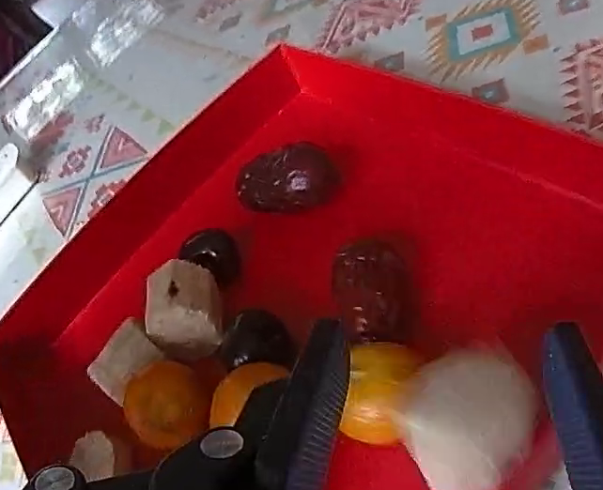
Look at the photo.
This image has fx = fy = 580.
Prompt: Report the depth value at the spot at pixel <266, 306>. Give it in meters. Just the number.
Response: 0.243

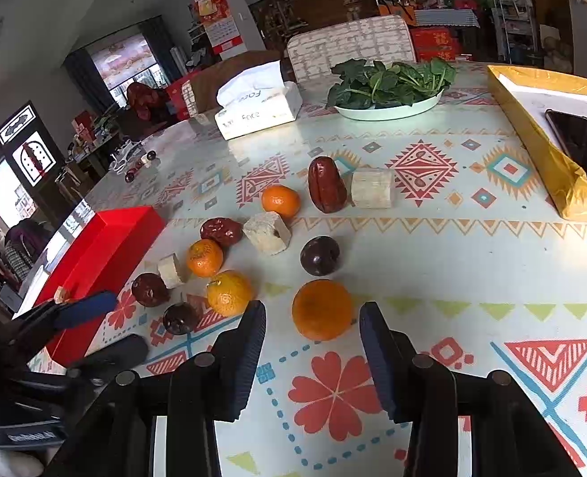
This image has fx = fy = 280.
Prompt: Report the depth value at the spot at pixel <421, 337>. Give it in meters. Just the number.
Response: 0.137

